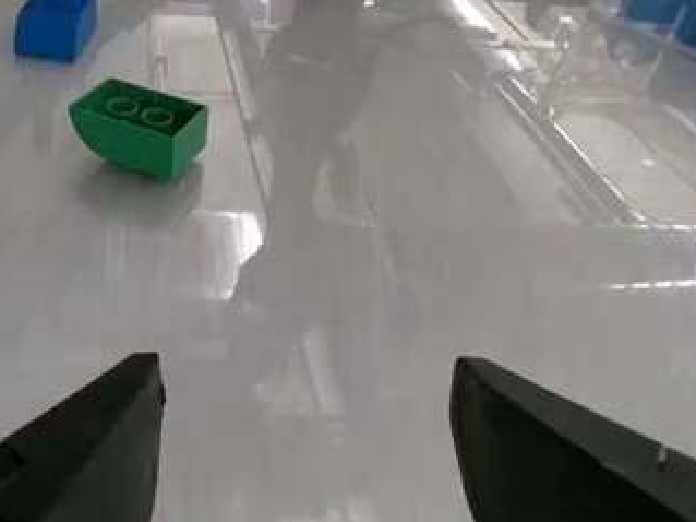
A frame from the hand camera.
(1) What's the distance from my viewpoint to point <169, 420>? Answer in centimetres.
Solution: It's roughly 19.5 cm from the lens.
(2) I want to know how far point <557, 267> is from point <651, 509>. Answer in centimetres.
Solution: Best guess: 23.0 cm.
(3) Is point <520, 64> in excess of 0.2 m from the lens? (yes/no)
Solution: yes
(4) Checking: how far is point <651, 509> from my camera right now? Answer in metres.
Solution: 0.068 m, roughly.
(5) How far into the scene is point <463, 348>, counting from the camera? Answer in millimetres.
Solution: Estimated at 244 mm.
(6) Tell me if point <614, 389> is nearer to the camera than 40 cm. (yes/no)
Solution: yes
